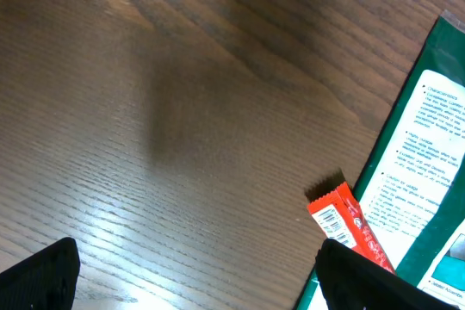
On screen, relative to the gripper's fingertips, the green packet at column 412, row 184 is higher.
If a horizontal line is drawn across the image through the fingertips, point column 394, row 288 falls below it.
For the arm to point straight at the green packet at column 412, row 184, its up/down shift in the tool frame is 1.3 inches down.
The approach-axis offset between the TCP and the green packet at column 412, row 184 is 3.8 inches.
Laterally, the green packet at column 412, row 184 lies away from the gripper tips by 6.1 inches right.
